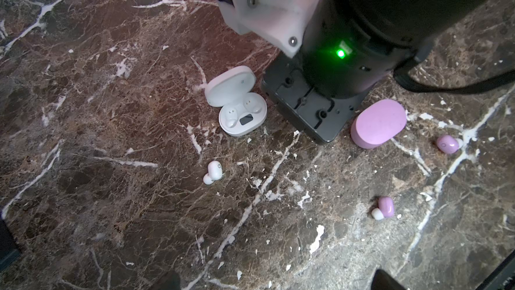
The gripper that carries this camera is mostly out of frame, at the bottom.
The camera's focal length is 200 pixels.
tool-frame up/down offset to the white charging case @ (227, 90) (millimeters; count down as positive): -63
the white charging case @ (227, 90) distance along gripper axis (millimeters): 168
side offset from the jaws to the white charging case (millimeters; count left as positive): 47
